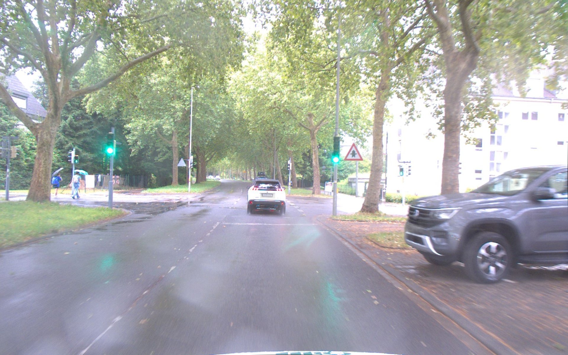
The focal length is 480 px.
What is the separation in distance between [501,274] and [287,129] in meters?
54.4

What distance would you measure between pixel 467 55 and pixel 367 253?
18.6 ft

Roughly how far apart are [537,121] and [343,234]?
41.9 meters

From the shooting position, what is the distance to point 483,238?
23.6ft

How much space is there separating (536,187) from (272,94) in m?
30.7

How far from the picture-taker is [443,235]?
7533mm

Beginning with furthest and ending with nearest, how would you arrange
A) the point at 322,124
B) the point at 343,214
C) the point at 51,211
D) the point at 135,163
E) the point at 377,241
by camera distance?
the point at 135,163, the point at 322,124, the point at 343,214, the point at 51,211, the point at 377,241

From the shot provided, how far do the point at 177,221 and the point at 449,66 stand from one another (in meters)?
10.2

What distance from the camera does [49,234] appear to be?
12.2 m

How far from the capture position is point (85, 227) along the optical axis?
47.2 ft

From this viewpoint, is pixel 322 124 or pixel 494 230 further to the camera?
pixel 322 124

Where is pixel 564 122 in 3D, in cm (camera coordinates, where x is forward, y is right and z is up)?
(4801, 2773, 505)

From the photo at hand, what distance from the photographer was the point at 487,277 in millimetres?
7244

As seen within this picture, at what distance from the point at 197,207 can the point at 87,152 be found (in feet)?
112

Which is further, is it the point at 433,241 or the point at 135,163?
the point at 135,163

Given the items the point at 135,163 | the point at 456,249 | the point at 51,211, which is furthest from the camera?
the point at 135,163

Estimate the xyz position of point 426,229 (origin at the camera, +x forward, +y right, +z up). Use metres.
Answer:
(7.88, 2.27, -0.87)

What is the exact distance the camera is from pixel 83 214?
54.4 feet

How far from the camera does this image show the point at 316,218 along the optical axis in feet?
64.7

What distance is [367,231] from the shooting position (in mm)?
14359

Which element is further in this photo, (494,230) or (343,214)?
(343,214)

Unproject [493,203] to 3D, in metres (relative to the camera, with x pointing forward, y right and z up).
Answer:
(7.35, 3.15, -0.43)

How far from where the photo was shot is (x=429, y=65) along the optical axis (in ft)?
72.2
